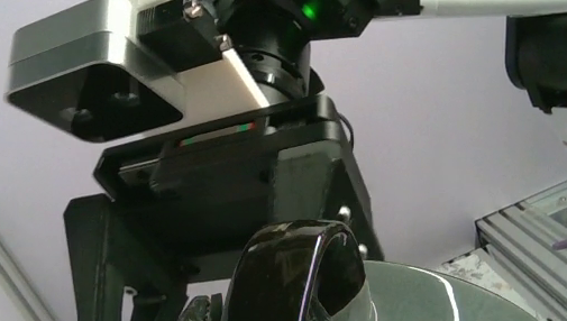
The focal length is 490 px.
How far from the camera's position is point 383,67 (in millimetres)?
755

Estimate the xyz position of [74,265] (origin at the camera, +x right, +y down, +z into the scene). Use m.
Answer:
(-0.075, 0.037, 0.168)

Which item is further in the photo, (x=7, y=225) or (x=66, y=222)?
(x=7, y=225)

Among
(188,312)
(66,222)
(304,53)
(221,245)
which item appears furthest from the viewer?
(304,53)

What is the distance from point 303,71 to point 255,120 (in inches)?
2.93

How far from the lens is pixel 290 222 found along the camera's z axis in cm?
9.7

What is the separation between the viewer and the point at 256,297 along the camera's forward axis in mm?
82

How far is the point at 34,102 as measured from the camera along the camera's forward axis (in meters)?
0.14

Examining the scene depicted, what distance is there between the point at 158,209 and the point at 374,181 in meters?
0.66

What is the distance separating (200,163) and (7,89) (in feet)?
0.21

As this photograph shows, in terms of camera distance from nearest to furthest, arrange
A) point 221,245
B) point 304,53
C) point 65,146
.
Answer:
point 221,245
point 304,53
point 65,146

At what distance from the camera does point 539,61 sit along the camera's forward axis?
16.47 inches

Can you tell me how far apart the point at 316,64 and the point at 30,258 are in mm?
540

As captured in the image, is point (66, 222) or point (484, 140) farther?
point (484, 140)

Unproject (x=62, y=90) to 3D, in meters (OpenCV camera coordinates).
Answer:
(-0.064, -0.020, 0.135)

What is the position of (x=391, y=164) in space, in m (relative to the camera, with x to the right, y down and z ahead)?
(0.173, 0.006, 0.808)

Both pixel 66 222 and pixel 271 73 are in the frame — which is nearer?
pixel 66 222

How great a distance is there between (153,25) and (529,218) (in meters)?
0.83

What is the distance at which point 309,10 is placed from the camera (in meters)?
0.24

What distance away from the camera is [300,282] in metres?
0.08

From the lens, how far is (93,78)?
132 mm

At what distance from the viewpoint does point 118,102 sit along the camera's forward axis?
144 millimetres

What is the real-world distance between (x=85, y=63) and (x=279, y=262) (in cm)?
7.9
